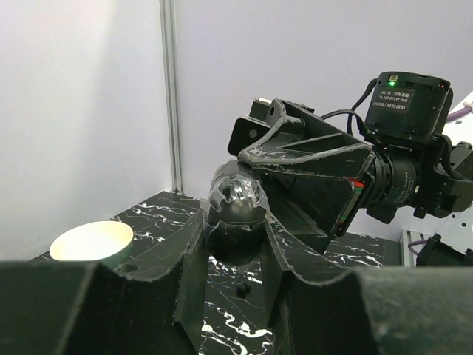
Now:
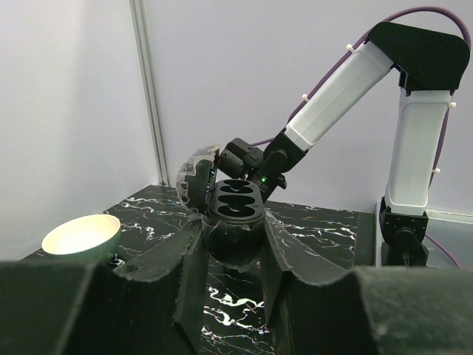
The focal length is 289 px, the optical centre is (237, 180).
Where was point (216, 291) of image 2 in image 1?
[232, 318]
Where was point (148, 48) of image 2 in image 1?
[174, 51]
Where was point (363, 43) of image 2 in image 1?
moved
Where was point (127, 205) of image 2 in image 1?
[139, 211]
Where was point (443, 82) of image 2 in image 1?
moved
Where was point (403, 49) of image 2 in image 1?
moved
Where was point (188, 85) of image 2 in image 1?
[211, 92]
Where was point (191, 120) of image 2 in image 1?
[212, 128]
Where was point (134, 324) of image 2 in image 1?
on the gripper
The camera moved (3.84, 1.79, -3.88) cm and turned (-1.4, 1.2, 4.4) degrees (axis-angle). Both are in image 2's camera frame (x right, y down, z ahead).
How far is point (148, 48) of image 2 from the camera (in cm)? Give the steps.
In image 1: (174, 51)
Lens distortion: small
Corrected for the turn = (174, 51) rotated by (1.4, -1.2, -4.4) degrees = (157, 47)
Shift in x = 157 - 148 = 9 px, too small to triangulate
Depth ~ 91.7 cm
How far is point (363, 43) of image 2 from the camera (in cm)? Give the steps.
In image 1: it moved, so can't triangulate
Depth ~ 39.0 cm
